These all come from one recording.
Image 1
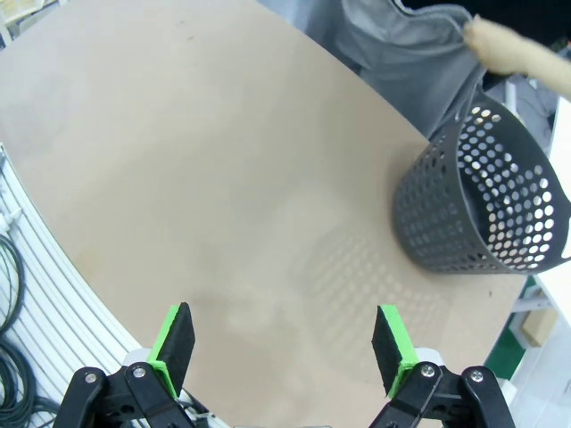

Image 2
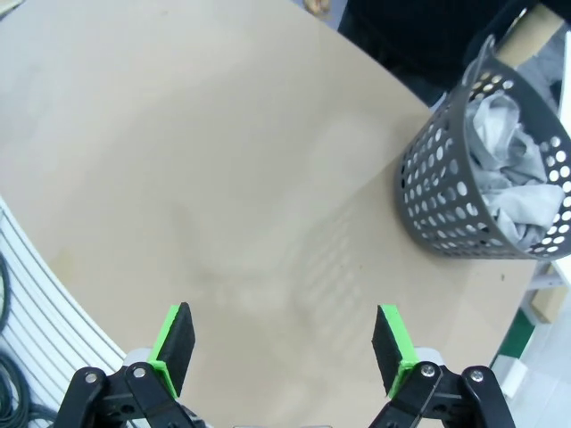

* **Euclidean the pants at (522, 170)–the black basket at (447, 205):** 17.1cm
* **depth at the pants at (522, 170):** 36.0cm
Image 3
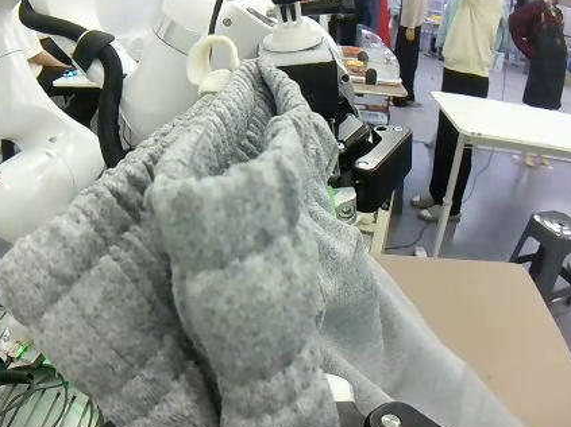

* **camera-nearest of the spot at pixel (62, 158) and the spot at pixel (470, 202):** the spot at pixel (62, 158)
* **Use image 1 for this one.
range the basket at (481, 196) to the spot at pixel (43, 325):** 85.5cm
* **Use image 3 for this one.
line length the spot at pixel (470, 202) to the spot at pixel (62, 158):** 307.2cm
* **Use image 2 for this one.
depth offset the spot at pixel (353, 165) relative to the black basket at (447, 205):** 13.3cm
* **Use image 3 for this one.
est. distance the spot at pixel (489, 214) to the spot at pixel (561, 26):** 181.5cm
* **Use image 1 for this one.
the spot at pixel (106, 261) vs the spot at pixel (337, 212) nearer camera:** the spot at pixel (106, 261)
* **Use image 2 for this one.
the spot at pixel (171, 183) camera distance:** 40.3cm
